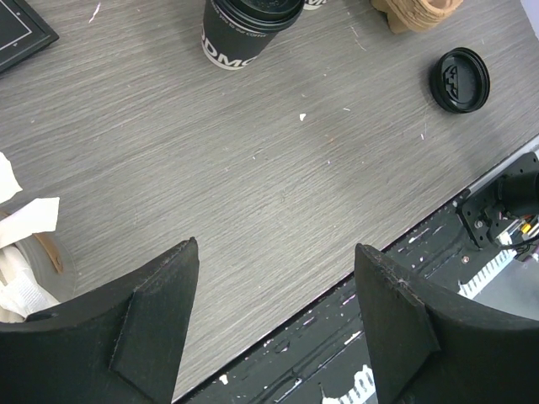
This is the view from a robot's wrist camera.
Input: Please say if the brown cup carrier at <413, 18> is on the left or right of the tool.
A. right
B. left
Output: A.
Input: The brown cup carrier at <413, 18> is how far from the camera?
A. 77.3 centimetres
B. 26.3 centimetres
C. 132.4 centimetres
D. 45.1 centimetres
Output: D.
